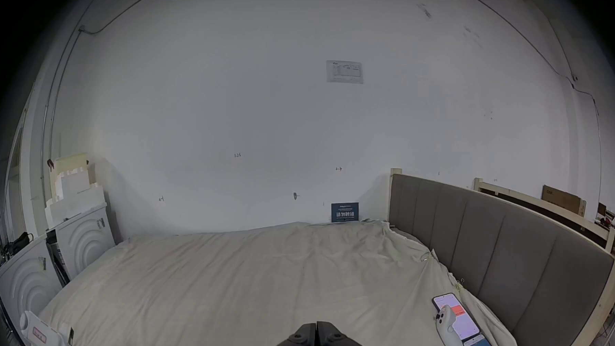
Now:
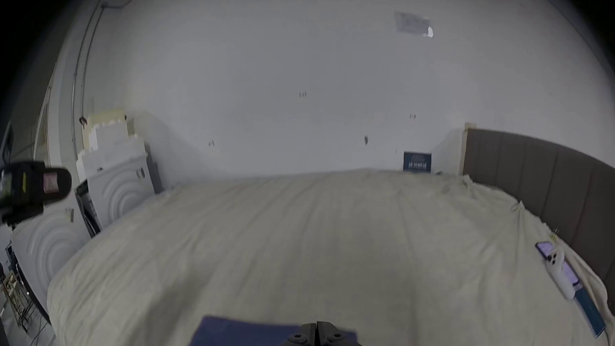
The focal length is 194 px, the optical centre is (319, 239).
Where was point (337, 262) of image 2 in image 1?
[235, 332]
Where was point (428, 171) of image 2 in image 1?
[356, 219]
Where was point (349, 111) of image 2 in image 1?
[279, 170]
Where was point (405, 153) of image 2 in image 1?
[333, 205]
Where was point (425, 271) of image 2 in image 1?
hidden
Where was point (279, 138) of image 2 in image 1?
[219, 196]
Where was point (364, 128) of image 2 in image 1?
[293, 184]
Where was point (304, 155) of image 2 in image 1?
[241, 212]
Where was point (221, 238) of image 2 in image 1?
[164, 307]
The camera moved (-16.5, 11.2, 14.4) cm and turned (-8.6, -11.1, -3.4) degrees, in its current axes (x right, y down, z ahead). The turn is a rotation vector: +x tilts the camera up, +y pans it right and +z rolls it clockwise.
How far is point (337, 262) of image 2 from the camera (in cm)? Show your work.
In image 1: (235, 332)
Lens distortion: too large to triangulate
Depth by eye: about 34.6 cm
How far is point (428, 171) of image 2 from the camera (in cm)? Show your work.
In image 1: (356, 219)
Lens distortion: too large to triangulate
Depth by eye: about 101.4 cm
